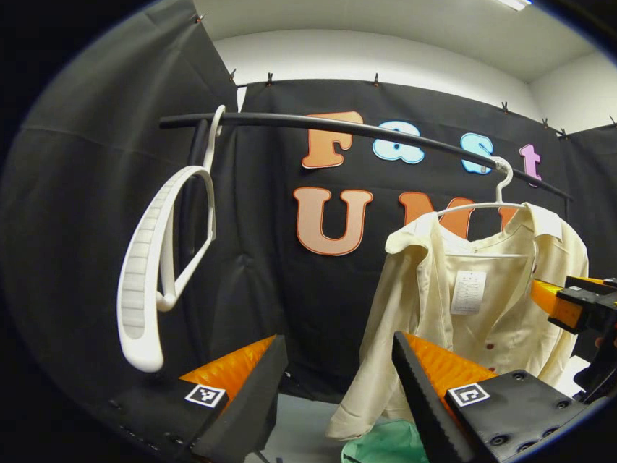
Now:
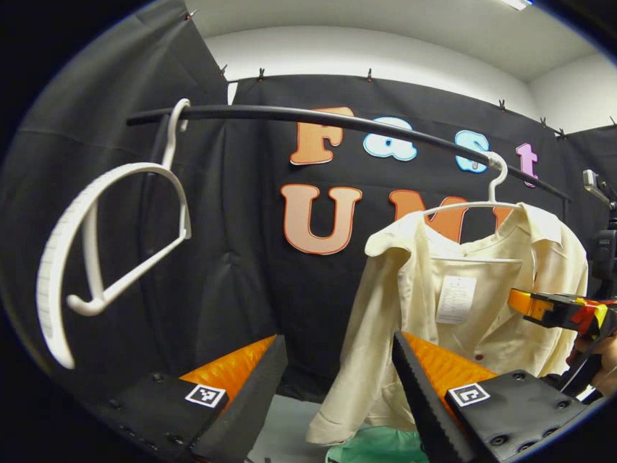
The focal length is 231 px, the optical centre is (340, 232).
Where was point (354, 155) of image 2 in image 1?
[363, 158]
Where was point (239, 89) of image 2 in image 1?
[248, 93]
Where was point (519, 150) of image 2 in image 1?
[522, 151]
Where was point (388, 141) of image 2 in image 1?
[396, 145]
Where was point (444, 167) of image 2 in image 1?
[451, 169]
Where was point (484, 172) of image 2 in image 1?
[488, 174]
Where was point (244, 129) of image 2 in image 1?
[255, 133]
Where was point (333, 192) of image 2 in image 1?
[344, 194]
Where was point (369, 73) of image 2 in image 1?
[375, 77]
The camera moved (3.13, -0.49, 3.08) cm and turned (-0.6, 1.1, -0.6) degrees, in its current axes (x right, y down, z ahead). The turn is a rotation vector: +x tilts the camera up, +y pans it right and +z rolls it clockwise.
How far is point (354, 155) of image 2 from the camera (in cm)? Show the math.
Same point in image 1: (363, 158)
Lens distortion: too large to triangulate
Depth ≈ 97.6 cm
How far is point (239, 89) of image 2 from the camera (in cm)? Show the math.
Same point in image 1: (248, 93)
Lens distortion: too large to triangulate
Depth ≈ 98.6 cm
